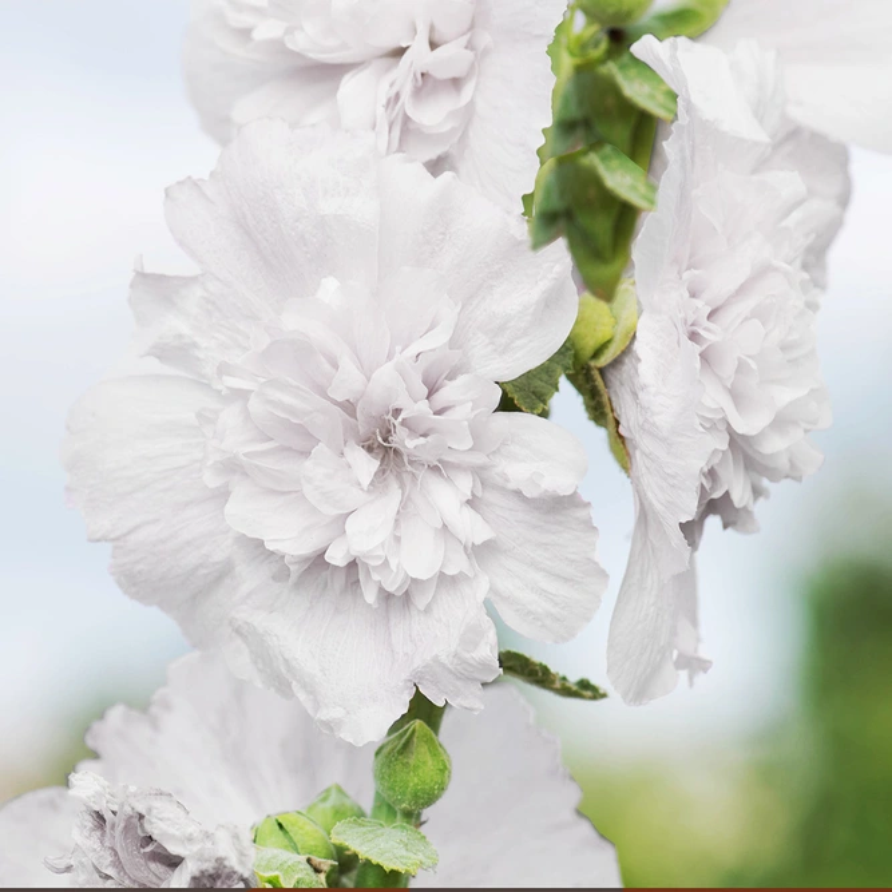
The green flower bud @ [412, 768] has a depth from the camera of 290 millimeters.
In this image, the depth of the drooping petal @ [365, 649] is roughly 272 millimeters.
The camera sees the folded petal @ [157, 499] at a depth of 279 millimeters.
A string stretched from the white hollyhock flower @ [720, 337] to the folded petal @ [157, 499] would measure 92 millimeters.
